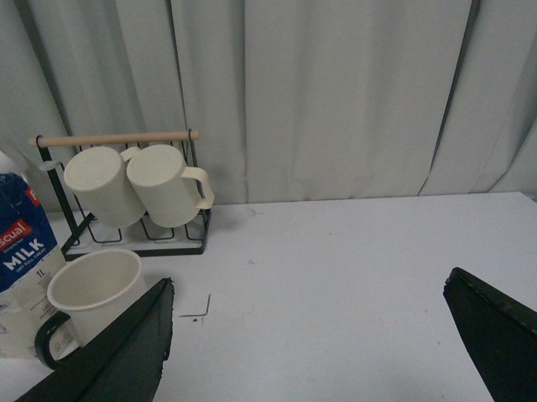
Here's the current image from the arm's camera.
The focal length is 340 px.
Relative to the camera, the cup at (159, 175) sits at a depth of 0.425 m.
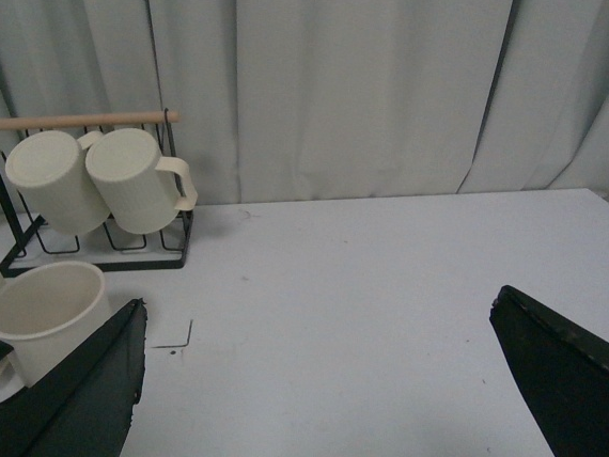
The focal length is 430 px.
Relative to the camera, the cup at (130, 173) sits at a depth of 0.421 m.
